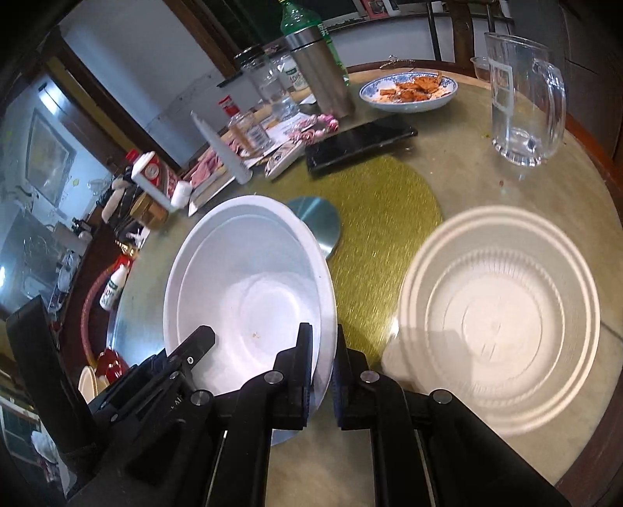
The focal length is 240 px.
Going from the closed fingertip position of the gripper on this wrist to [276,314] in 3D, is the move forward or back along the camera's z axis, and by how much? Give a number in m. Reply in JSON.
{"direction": "forward", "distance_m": 0.039}

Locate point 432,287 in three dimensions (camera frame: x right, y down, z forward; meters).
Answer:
(0.079, 0.013, 0.153)

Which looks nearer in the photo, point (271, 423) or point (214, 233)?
point (271, 423)

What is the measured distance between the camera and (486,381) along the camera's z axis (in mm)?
122

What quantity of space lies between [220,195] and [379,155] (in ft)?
0.98

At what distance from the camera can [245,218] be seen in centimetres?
15.3

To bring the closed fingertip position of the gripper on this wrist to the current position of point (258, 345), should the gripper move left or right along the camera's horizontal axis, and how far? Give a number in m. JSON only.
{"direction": "left", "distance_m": 0.046}

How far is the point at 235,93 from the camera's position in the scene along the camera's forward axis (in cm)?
121.1

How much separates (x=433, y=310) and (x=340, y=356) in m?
0.10

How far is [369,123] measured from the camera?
0.32 metres

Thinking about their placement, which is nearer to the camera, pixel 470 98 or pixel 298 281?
pixel 298 281

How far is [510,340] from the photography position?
0.417 ft

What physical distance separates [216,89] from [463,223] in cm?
174.4

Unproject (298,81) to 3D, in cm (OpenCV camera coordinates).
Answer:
(-6.6, -61.8, 61.7)

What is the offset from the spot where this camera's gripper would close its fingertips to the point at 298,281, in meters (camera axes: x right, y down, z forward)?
(-0.014, -0.027, 0.034)

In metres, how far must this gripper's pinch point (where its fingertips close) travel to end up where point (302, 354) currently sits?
0.04

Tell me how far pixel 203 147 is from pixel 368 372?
3.095ft

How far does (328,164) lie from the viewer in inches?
11.76

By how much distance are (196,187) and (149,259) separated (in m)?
0.22

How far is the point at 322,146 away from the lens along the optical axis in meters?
0.33

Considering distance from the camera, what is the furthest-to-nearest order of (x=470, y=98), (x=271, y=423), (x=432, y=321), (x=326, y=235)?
(x=470, y=98) → (x=326, y=235) → (x=432, y=321) → (x=271, y=423)

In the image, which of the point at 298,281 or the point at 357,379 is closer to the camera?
the point at 357,379

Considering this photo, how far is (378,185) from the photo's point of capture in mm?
264

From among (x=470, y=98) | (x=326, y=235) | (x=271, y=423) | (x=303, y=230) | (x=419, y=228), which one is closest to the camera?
(x=271, y=423)

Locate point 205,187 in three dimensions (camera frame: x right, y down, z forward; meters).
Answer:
(-0.222, -0.159, 0.417)

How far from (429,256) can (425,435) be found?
0.11m

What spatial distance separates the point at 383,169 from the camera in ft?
0.90
